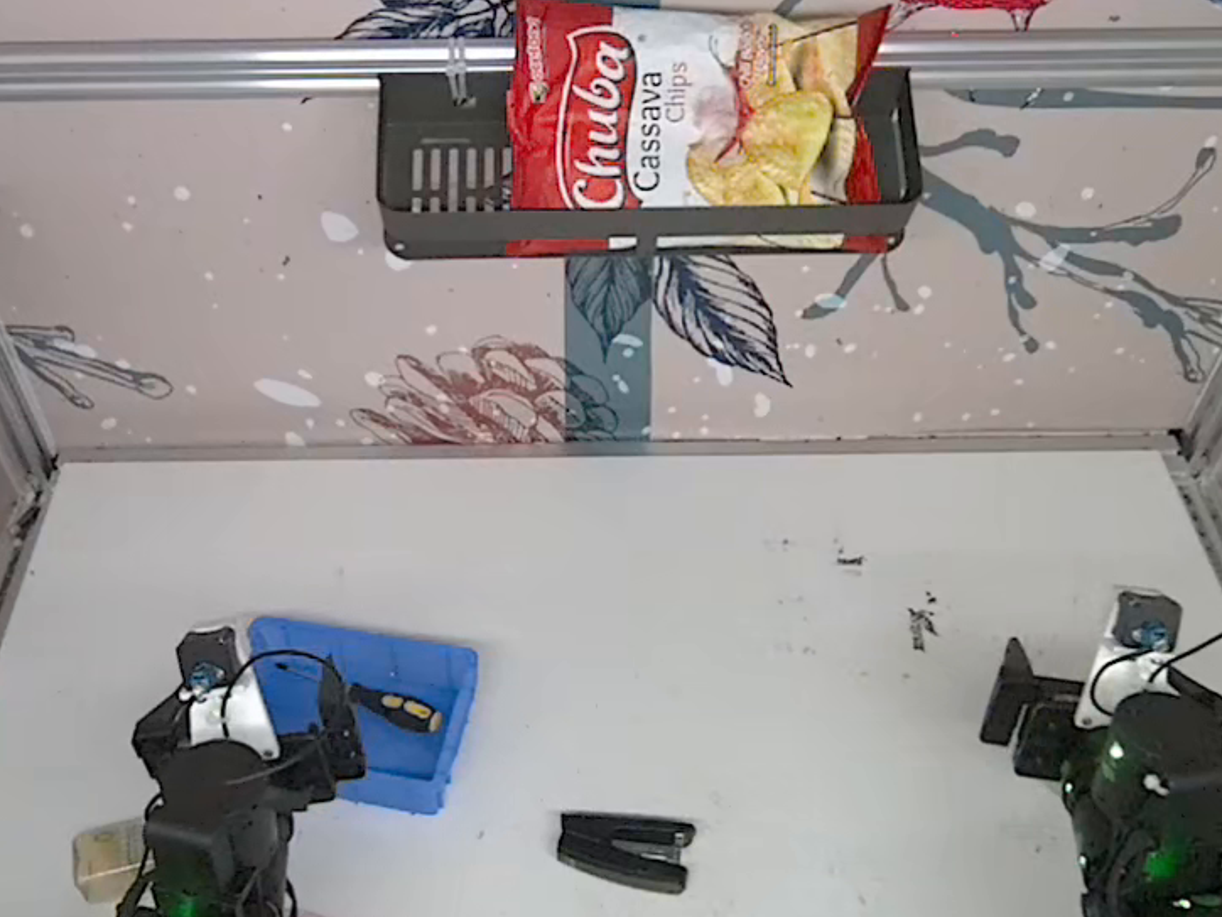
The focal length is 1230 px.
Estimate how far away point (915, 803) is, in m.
1.04
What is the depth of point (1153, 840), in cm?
66.8
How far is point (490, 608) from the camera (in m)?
1.11
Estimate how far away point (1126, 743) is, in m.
0.67
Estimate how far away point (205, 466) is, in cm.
125.7
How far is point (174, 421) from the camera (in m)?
1.25
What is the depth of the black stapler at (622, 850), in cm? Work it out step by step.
Real size ≈ 9.8 cm
Edge pixels: (559, 839), (686, 861)
Apparent size = √((686 - 559)² + (861 - 839)²) = 129 px
Depth = focal length · real size / apparent size = 1230 · 9.8 / 129 = 93.4 cm
